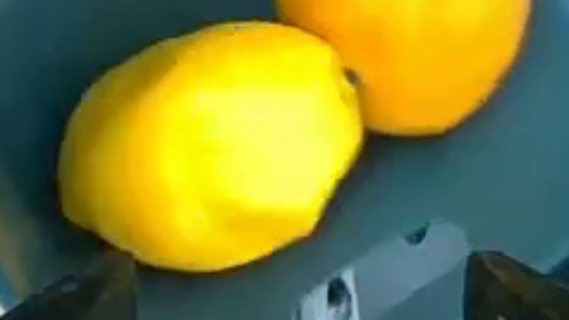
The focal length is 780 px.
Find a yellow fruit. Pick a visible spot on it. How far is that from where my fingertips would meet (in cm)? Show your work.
Where the fingertips would meet: pixel (310, 292), depth ≈ 11.0 cm
Yellow fruit: pixel (216, 125), depth ≈ 14.9 cm
Forward = object depth - fingertip depth = 14.9 - 11.0 = 3.9 cm
Right of the fingertips ≈ -1.4 cm
Down from the fingertips ≈ -2.5 cm
Straight-line distance = √(forward² + right² + down²) = √(3.9² + (-1.4)² + (-2.5)²) = 4.8 cm
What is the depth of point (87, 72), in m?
0.18
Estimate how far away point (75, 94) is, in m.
0.18
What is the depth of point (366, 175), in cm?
20.0
